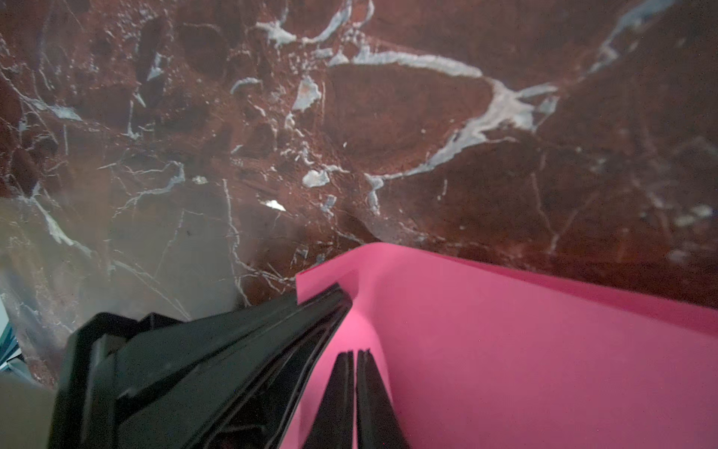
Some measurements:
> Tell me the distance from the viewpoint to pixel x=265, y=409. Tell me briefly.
4.4 in from the camera.
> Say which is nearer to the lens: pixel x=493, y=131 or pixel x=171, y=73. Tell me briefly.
Closer: pixel x=493, y=131
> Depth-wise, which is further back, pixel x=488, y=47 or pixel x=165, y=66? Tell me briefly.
I'd go with pixel x=165, y=66.
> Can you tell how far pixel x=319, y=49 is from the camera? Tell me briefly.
It's roughly 3.8 in from the lens.
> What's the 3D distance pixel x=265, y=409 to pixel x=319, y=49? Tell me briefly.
That's roughly 5.6 in.
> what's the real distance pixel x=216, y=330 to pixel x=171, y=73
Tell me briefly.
Estimated: 4.8 in.
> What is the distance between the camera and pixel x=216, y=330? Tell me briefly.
3.7 in, roughly.
